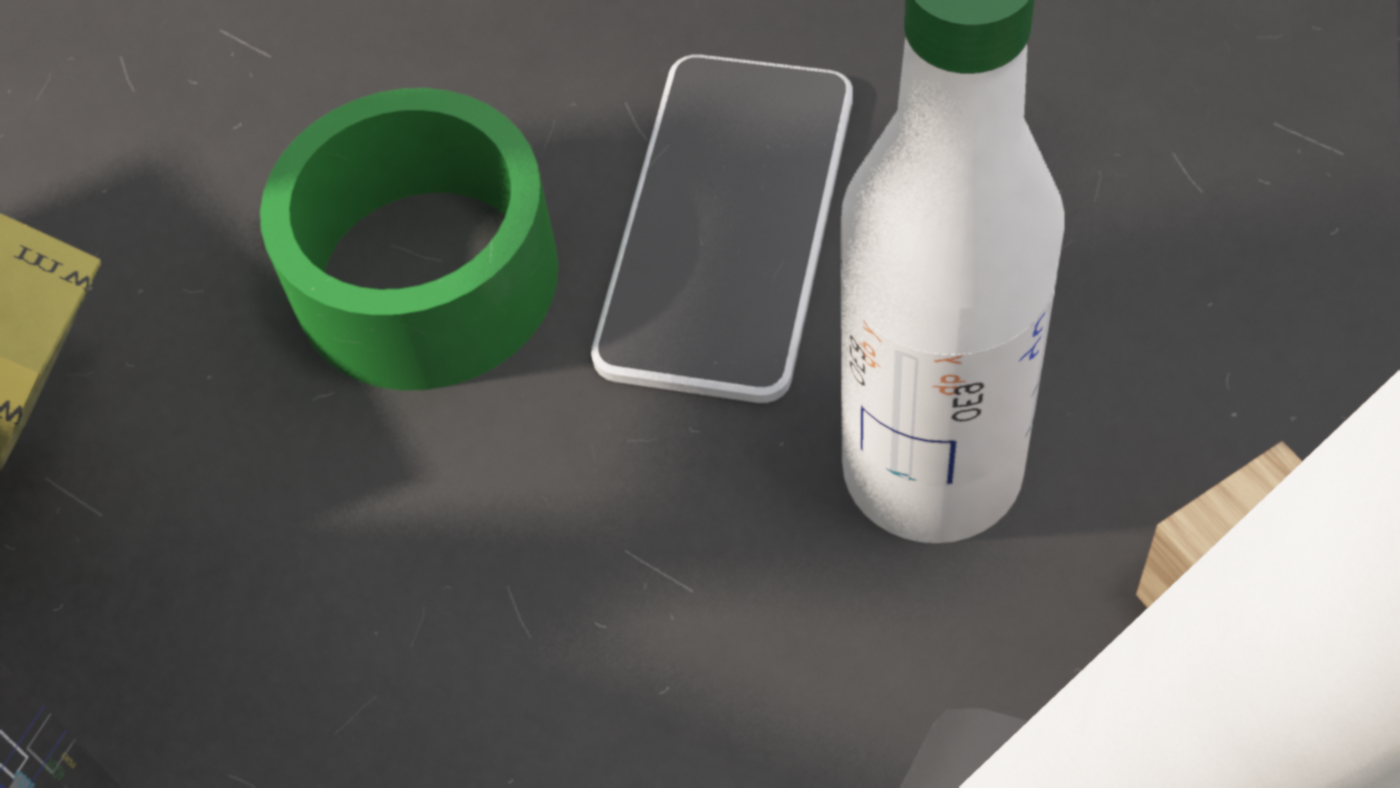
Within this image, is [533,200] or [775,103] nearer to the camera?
[533,200]

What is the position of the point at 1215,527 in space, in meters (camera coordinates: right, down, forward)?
(0.152, 0.039, 0.564)

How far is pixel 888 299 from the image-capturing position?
0.511m

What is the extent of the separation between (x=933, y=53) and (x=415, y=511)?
0.897 feet

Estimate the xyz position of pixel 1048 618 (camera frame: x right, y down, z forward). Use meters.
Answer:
(0.110, 0.071, 0.605)

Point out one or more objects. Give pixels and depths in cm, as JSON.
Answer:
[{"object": "bottle", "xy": [948, 280], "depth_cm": 49.8}]

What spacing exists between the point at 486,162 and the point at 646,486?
0.436 ft

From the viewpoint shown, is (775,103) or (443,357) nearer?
(443,357)

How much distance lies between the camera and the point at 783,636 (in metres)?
0.608

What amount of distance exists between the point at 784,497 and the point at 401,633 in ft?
0.435

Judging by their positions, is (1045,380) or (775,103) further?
(775,103)

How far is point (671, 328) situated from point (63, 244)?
0.203 m

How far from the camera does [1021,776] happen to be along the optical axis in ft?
1.190

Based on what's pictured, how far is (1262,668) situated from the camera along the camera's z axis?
260 millimetres

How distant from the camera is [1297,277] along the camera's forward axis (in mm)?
665

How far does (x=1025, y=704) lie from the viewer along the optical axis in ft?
1.938

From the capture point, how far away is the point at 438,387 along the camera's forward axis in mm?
664

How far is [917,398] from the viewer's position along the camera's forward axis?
54.6 centimetres
